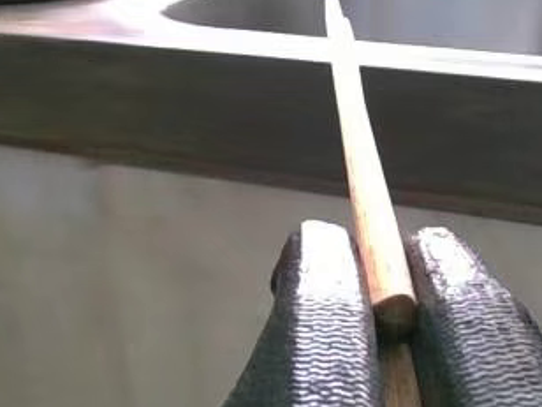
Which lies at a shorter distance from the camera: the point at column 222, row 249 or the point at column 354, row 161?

The point at column 354, row 161

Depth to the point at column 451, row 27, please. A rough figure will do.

Approximately 88 centimetres

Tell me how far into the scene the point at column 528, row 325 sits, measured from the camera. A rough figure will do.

Approximately 7 centimetres

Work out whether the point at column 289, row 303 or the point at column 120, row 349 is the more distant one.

The point at column 120, row 349

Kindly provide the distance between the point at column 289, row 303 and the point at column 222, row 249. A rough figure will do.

Approximately 46 centimetres

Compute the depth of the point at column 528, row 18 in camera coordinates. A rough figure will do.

Approximately 84 centimetres

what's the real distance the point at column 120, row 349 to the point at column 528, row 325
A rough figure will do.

Approximately 58 centimetres

